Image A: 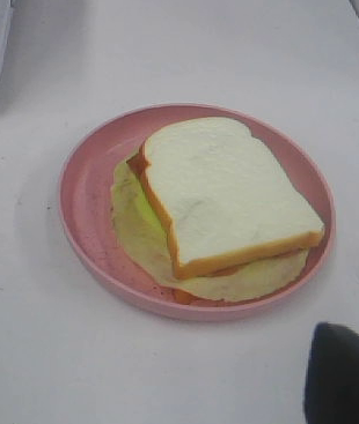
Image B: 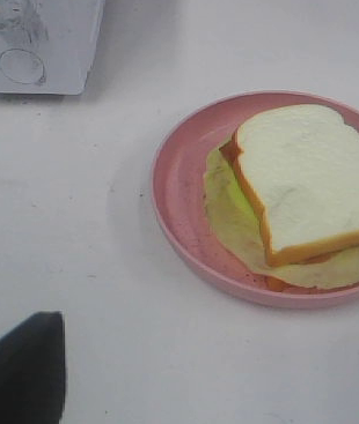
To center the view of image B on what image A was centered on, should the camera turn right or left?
right
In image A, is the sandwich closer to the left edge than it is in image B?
yes
